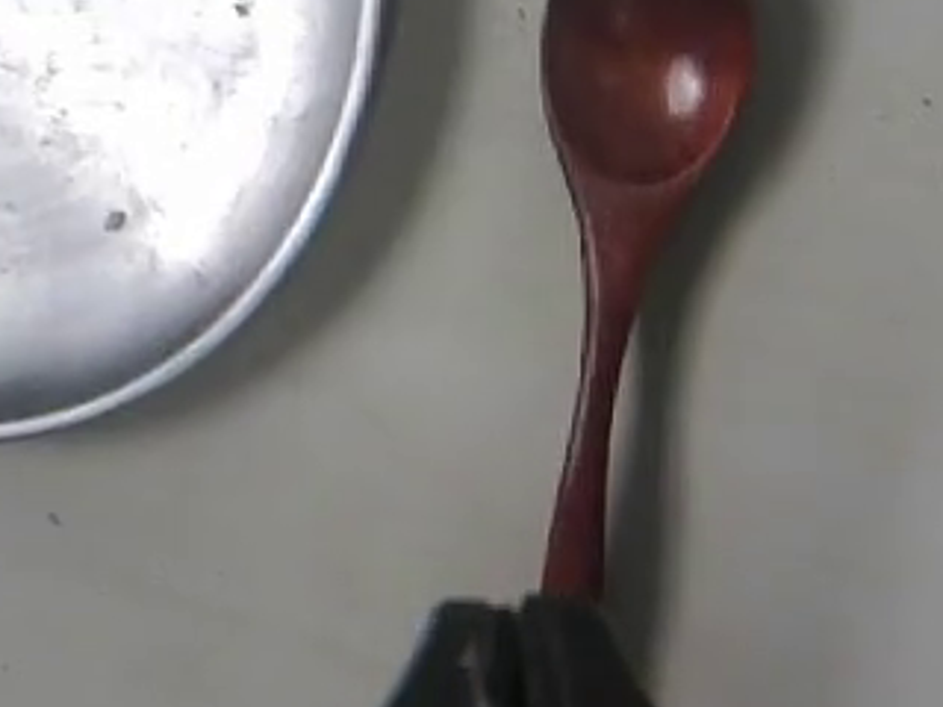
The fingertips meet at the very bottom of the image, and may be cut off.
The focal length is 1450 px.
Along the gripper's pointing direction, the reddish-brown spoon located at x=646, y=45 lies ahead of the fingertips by 0.162 meters.
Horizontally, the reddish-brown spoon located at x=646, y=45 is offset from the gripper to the right.
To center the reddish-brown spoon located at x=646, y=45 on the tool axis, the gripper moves 0.024 meters right and 0.026 meters up.
